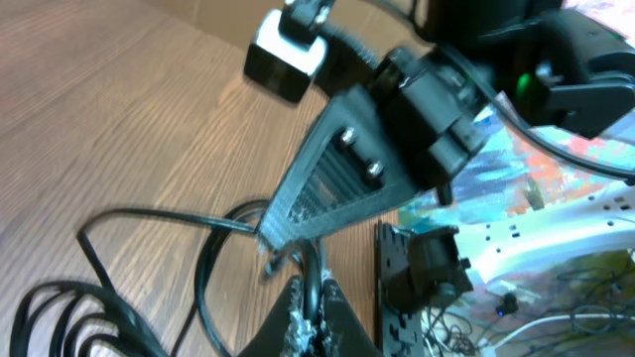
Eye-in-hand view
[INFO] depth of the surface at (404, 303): 45.3 centimetres
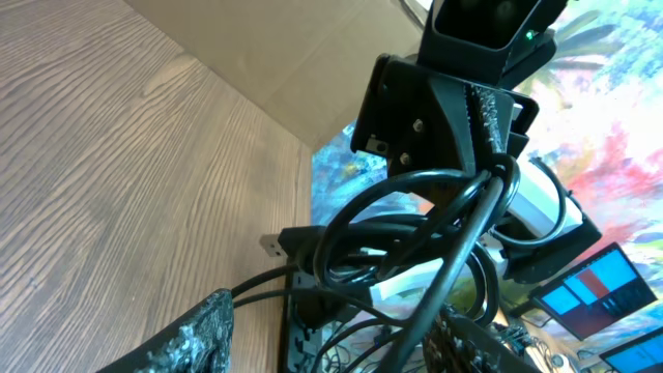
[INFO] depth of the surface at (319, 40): 82.2 centimetres
